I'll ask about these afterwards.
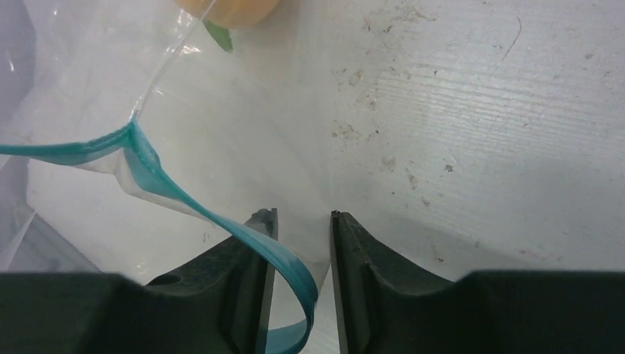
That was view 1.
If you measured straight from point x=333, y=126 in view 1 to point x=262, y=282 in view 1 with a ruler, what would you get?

12.3 cm

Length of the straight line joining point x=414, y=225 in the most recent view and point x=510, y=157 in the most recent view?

6.0 cm

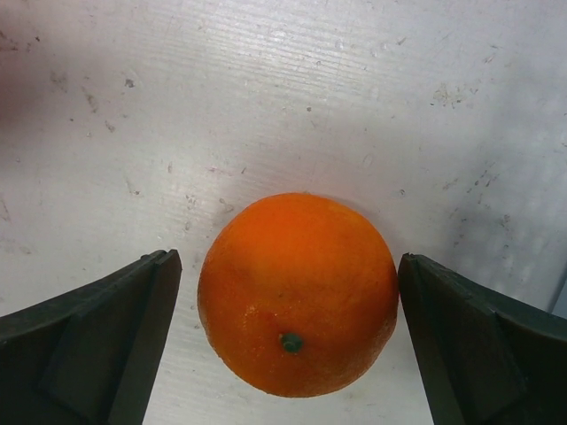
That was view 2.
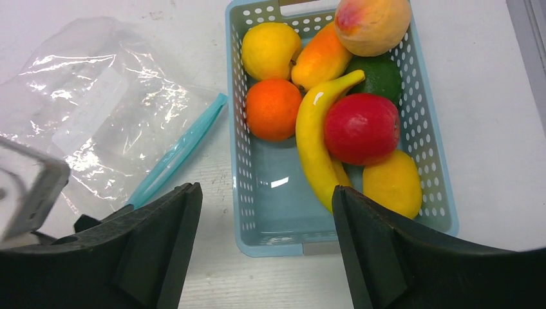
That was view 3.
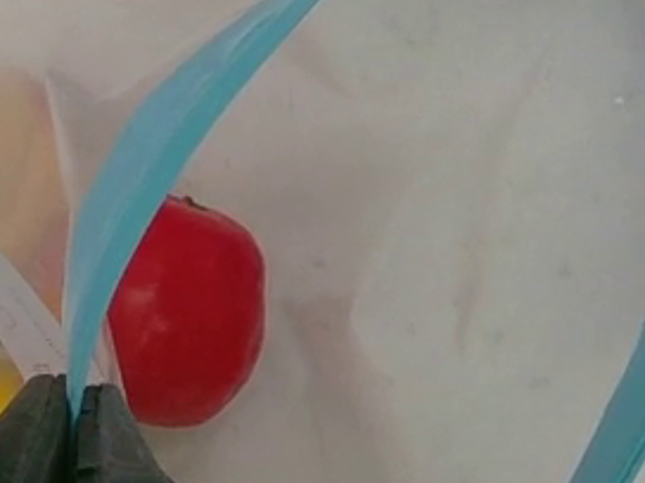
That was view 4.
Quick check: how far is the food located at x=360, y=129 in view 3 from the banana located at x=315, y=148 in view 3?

5.2 cm

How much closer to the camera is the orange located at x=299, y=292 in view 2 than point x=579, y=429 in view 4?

27.8 cm

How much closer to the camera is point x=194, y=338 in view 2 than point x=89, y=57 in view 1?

16.6 cm

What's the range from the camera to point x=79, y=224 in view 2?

19.4 cm

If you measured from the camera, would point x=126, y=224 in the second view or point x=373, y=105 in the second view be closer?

point x=373, y=105 in the second view

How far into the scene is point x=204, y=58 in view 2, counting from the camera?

16.8 cm

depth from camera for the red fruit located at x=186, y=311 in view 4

29.9 cm

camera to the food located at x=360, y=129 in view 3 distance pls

26.5 cm

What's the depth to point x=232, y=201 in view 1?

26.5 cm

